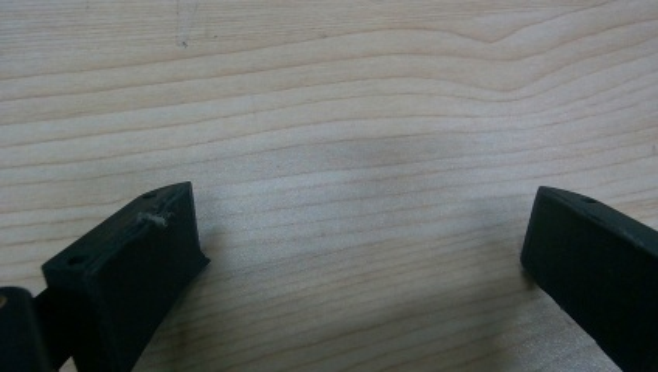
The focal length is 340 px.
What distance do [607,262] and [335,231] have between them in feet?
0.209

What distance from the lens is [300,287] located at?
0.095m

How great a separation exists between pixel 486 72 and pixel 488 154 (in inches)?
1.45

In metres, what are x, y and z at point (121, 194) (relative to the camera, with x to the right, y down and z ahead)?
(-0.066, 0.003, 0.106)

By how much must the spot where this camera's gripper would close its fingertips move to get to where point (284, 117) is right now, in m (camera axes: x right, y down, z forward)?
(-0.025, -0.032, 0.006)

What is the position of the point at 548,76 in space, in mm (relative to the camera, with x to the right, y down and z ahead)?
(83, -42, 127)

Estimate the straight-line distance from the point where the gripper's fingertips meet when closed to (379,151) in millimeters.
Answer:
21

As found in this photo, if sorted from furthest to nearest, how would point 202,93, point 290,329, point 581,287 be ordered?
point 202,93
point 290,329
point 581,287

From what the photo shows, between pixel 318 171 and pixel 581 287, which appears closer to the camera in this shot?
pixel 581 287

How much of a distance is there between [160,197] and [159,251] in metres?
0.013

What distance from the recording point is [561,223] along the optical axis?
0.074 m

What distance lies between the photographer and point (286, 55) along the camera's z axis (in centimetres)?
13.1

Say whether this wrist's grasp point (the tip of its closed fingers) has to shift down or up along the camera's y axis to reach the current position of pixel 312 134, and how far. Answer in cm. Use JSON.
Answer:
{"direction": "up", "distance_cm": 2.5}

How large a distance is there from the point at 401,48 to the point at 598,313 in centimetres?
10.7

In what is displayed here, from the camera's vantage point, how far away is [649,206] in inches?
4.12

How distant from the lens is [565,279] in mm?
74

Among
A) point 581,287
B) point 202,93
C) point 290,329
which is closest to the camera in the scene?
point 581,287

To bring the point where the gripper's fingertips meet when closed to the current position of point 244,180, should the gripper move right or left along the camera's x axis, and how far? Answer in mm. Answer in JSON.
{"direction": "left", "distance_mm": 37}

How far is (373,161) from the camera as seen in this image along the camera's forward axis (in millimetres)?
112

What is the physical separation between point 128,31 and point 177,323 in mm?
116

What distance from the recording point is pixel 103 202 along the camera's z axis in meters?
0.105

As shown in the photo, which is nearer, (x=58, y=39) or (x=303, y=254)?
(x=303, y=254)

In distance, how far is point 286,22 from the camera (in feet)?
0.455

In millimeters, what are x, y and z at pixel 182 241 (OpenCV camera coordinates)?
(-34, 13, 77)

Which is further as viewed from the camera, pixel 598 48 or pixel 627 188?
pixel 598 48

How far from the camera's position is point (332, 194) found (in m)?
0.107

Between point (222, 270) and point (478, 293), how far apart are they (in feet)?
0.240
